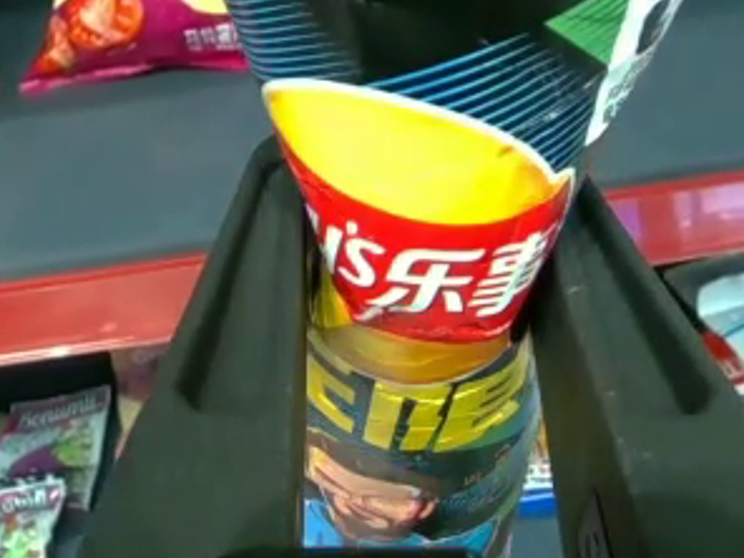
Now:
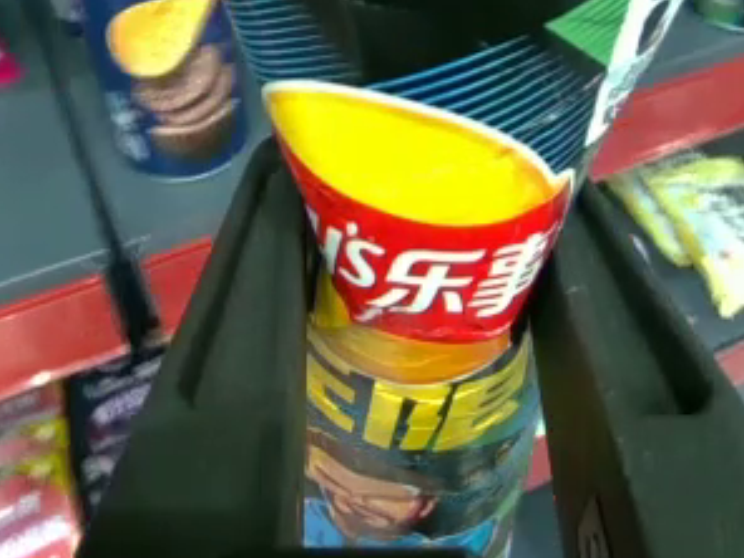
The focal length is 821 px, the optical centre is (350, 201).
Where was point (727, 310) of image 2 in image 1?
out of view
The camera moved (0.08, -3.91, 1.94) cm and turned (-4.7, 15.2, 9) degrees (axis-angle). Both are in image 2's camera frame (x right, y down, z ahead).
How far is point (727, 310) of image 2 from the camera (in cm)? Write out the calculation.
Same point in image 1: out of view, so can't triangulate
Depth ≈ 83.6 cm
